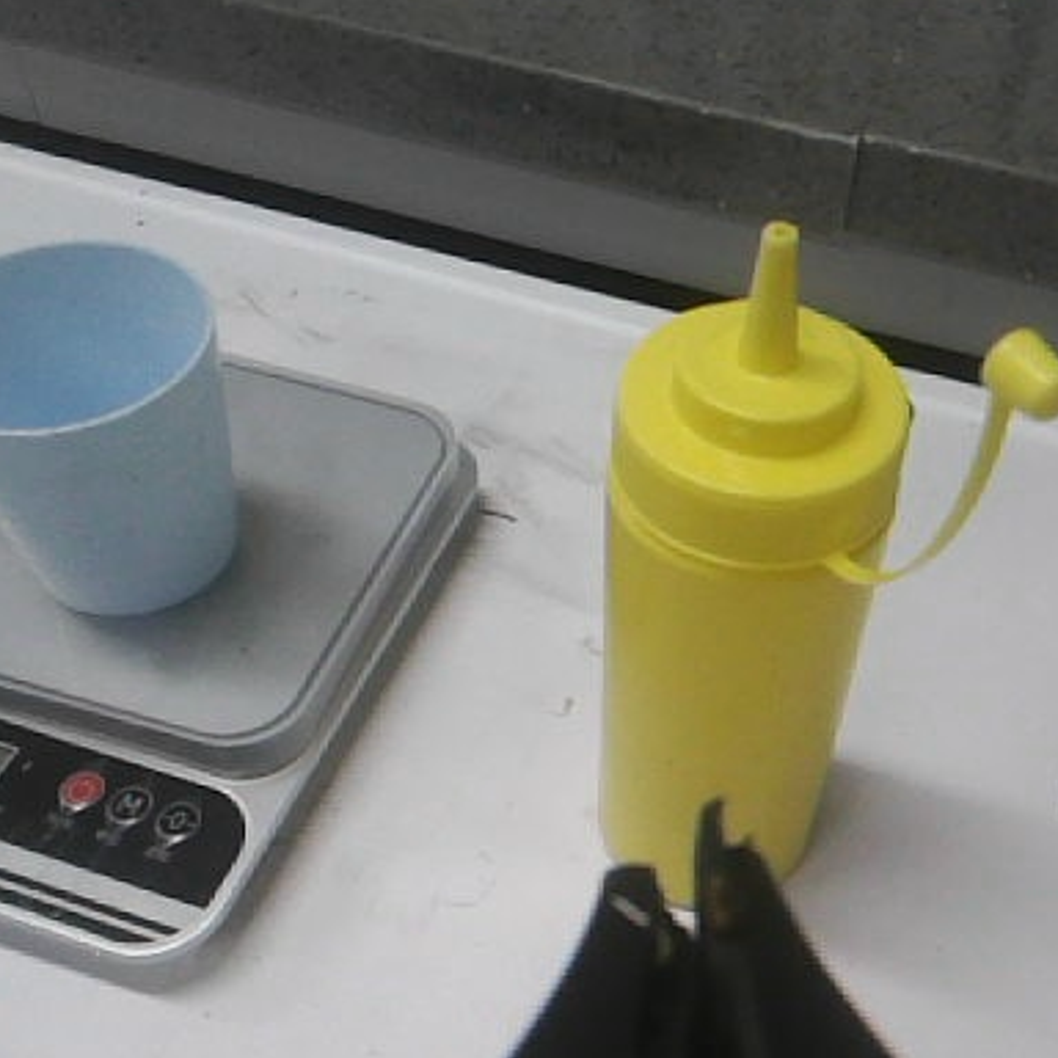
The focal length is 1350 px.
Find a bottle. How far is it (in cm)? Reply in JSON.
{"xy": [761, 431], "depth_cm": 25.2}
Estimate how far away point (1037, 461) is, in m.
0.505
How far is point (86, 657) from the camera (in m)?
0.375
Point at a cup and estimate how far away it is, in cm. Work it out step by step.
Position in the image: (61, 365)
Opposite edges: (45, 249), (92, 612)
Apparent size = √((92 − 45)² + (612 − 249)²) = 366 px
Actual size ≈ 9.7 cm
Depth = focal length × actual size / apparent size = 1350 × 9.7 / 366 = 35.8 cm
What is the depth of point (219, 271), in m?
0.553
